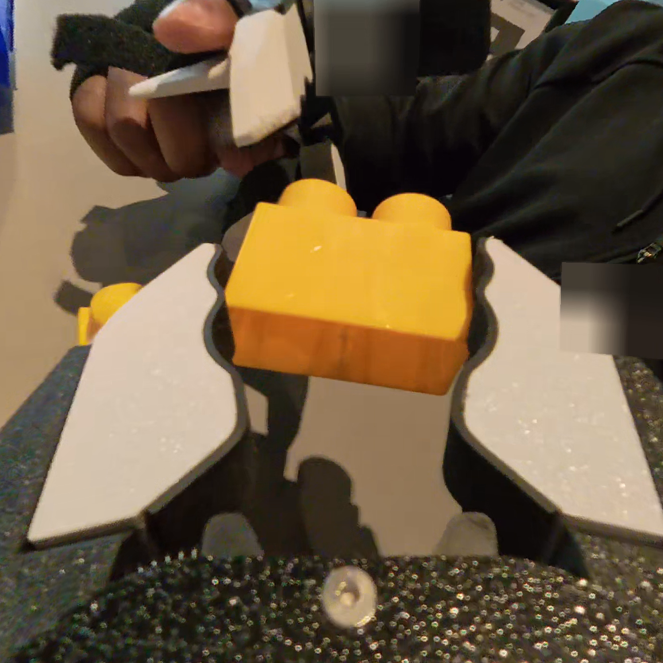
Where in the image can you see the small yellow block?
(108, 305)

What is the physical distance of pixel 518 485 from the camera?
0.07 m

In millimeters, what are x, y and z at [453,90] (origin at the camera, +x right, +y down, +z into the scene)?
(121, -238, 424)

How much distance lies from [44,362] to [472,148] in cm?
39.2

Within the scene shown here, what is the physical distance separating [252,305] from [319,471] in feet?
0.46

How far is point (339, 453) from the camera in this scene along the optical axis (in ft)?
0.80

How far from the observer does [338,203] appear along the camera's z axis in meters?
0.13

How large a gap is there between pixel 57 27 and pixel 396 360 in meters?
0.17

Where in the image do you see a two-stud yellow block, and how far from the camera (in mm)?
[349,300], 113 mm

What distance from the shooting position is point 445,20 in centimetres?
20.4

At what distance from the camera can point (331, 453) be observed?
241 millimetres

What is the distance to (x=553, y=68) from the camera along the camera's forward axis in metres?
0.37

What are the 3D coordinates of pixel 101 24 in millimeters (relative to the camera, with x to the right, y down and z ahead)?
(-86, -115, 166)

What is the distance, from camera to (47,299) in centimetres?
23.4

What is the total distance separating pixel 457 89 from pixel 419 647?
475 millimetres

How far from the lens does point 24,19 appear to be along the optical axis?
43.3 centimetres
